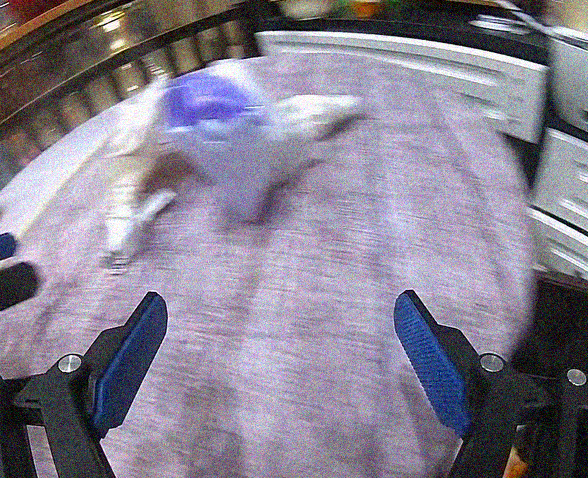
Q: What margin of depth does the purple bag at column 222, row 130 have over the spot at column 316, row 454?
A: 0.057 m
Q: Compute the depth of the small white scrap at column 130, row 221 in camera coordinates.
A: 0.241 m
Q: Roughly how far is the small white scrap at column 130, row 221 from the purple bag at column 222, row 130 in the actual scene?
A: 0.114 m
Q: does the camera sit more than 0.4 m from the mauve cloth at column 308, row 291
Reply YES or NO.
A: NO
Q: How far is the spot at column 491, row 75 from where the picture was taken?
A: 0.457 m
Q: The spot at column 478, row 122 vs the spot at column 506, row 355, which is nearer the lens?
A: the spot at column 506, row 355
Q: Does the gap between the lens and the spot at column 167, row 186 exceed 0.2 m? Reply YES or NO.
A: YES
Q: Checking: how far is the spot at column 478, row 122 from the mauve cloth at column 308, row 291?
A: 0.255 m
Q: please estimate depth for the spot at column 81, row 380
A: 0.066 m
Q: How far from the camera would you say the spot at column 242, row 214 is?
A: 0.242 m
